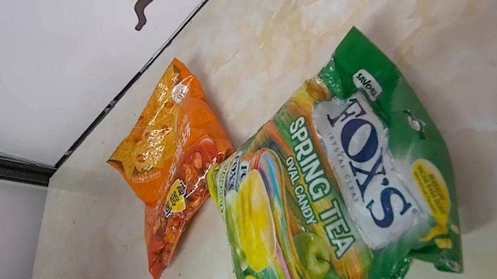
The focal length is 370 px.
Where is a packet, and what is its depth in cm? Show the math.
Location: (333, 193)
Endpoints: (231, 250), (439, 131)
Size in pixels = √((439 − 231)² + (250 − 131)²) = 240 px
Real size ≈ 12.9 cm
Depth = focal length × real size ÷ size in pixels = 370 × 12.9 ÷ 240 = 19.9 cm
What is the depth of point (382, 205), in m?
0.171
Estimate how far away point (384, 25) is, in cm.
22.6
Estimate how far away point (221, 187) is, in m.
0.243
